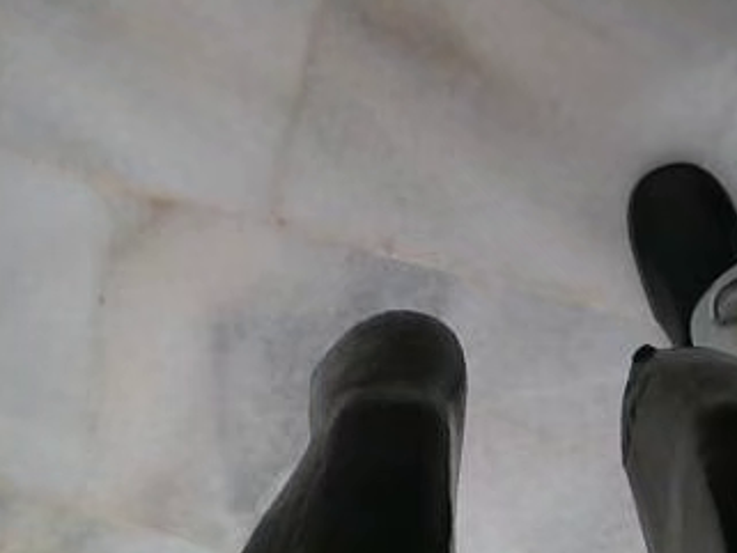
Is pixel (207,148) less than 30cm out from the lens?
no
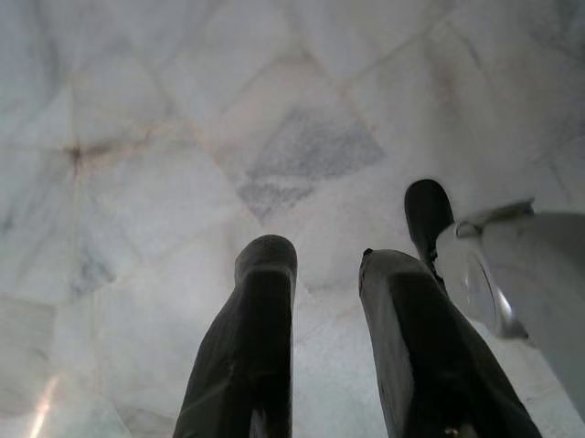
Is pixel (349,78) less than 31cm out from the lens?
no
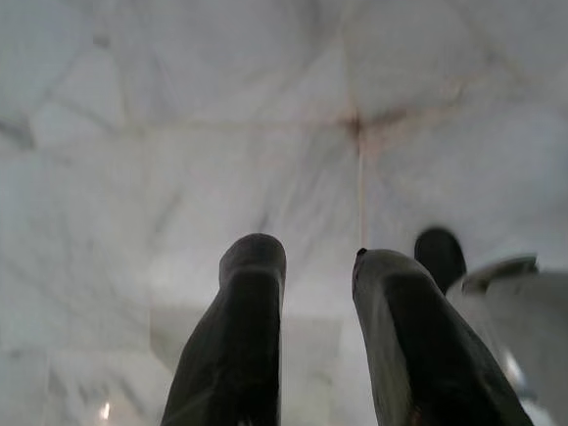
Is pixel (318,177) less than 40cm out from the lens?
no
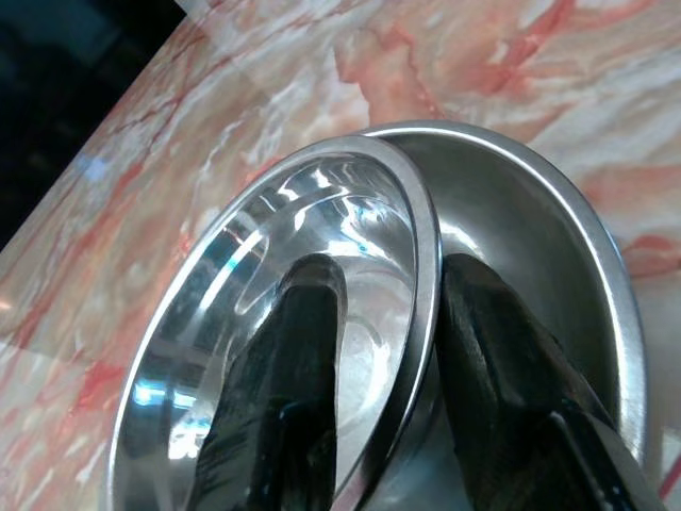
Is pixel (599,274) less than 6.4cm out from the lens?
no
